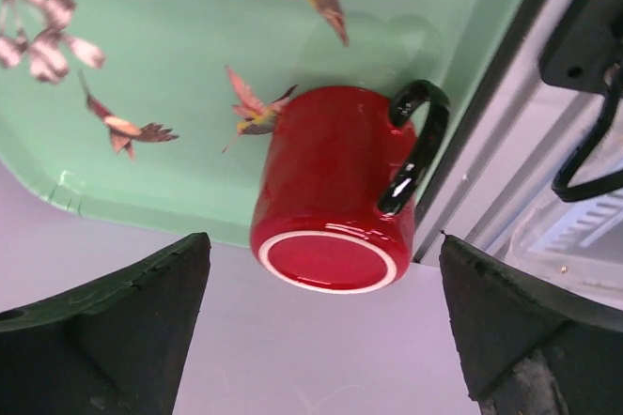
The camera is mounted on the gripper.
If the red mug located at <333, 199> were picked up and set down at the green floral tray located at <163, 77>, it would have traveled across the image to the left.
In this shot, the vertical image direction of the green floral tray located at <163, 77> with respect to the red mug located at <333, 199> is up.
